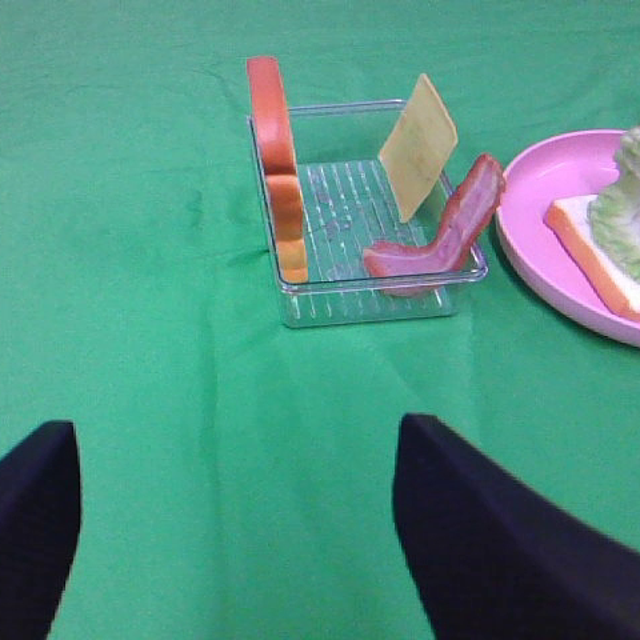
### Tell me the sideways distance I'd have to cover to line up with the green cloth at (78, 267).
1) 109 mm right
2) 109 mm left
2

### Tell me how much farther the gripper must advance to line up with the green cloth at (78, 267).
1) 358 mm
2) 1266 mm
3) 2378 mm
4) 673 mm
1

